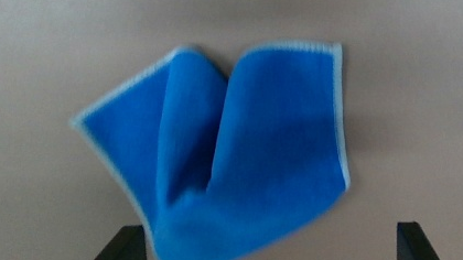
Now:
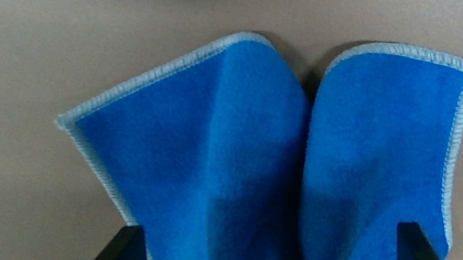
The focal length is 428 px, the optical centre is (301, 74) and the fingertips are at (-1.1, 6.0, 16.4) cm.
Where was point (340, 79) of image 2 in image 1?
[241, 69]
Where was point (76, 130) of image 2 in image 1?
[83, 127]
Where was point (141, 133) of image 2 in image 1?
[126, 124]
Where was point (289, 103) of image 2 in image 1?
[211, 89]
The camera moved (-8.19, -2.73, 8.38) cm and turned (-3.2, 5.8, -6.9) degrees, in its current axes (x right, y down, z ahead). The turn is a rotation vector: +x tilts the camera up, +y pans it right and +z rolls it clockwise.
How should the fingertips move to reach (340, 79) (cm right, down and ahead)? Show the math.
Same point in image 1: (241, 69)
Lens distortion: small
With the camera's turn undone = (241, 69) rotated by (3.2, -5.8, 6.9) degrees = (198, 35)
Shift in x = 198 − 340 = -142 px
Pixels from centre = 198 − 301 = -103 px
Depth = (focal length × move right − pixels from centre × move ahead) ÷ shift = (428 × (-8.19) − (-103) × 8.38) ÷ (-142) = (-3505.32 − (-863.14)) ÷ (-142) = -2642.18 ÷ (-142) = 18.6 cm
Right of the camera = (x − centre x) × depth ÷ focal length = (340 − 301) × 18.6 ÷ 428 = 1.7 cm
Down from the camera = (y − centre y) × depth ÷ focal length = (79 − 74) × 18.6 ÷ 428 = 0.2 cm
Offset = (right, down, depth) − fingertips = (1.7, 0.2, 18.6) − (-1.1, 6.0, 16.4) = (2.8, -5.8, 2.2) cm
Between the fingers? no
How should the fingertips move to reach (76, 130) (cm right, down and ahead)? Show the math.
Same point in image 1: (83, 127)
Lens distortion: small
With the camera's turn undone = (83, 127) rotated by (3.2, -5.8, 6.9) degrees = (23, 75)
Shift in y = 75 − 130 = -55 px
Pixels from centre = 75 − 74 = 1 px
Depth = (focal length × move down − pixels from centre × move ahead) ÷ shift = (428 × (-2.73) − 1 × 8.38) ÷ (-55) = (-1168.44 − 8.38) ÷ (-55) = -1176.82 ÷ (-55) = 21.4 cm
Right of the camera = (x − centre x) × depth ÷ focal length = (76 − 301) × 21.4 ÷ 428 = -11.2 cm
Down from the camera = (y − centre y) × depth ÷ focal length = (130 − 74) × 21.4 ÷ 428 = 2.8 cm
Offset = (right, down, depth) − fingertips = (-11.2, 2.8, 21.4) − (-1.1, 6.0, 16.4) = (-10.1, -3.2, 5.0) cm
Between the fingers? no
